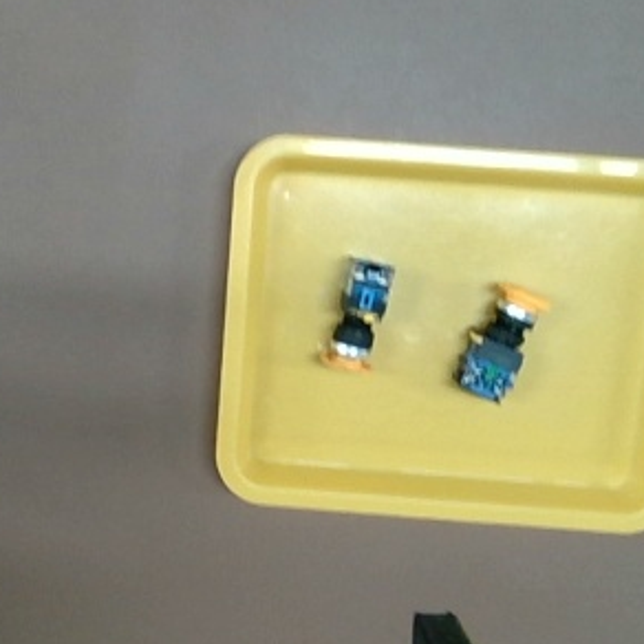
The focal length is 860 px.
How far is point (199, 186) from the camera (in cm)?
61.7
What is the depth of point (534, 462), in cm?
63.7
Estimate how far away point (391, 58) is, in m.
0.596
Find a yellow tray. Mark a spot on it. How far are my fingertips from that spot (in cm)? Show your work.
Where the fingertips would meet: pixel (162, 631), depth ≈ 16.4 cm
Yellow tray: pixel (614, 239), depth ≈ 60.8 cm
Ahead = object depth - fingertip depth = 60.8 - 16.4 = 44.4 cm
Right of the fingertips ≈ 29.4 cm
Down from the fingertips ≈ -11.8 cm
Straight-line distance = sqrt(ahead^2 + right^2 + down^2) = sqrt(44.4^2 + 29.4^2 + (-11.8)^2) = 54.5 cm
